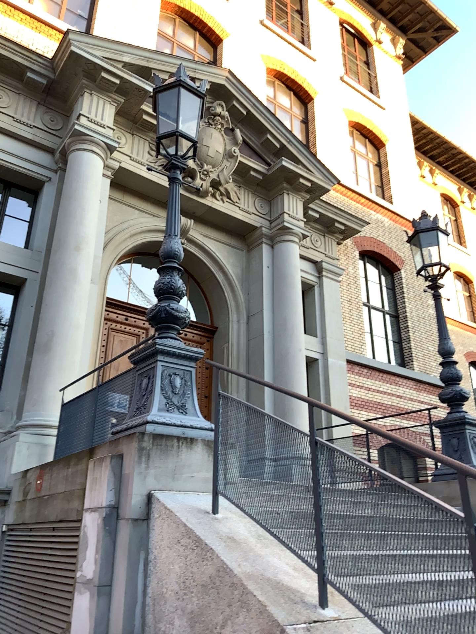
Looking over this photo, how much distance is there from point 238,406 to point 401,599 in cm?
164

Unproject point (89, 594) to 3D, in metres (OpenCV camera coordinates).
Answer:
(-0.94, 1.80, 3.33)

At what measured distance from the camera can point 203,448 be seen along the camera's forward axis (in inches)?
153

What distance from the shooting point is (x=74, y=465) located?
162 inches

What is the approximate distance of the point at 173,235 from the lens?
4852mm

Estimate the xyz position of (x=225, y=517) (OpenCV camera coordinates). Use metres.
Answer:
(-0.07, 1.31, 3.32)

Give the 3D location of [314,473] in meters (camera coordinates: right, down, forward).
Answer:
(0.40, 0.84, 2.72)

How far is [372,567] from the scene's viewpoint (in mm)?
2242

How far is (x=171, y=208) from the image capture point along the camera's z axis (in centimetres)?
487

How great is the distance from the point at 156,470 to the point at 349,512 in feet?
5.24

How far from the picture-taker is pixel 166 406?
4047 mm

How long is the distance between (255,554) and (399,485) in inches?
42.4

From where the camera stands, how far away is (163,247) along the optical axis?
478 centimetres

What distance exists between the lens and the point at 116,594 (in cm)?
329

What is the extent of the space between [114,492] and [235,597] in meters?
1.29

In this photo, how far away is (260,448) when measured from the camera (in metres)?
3.20

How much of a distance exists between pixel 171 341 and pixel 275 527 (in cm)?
186
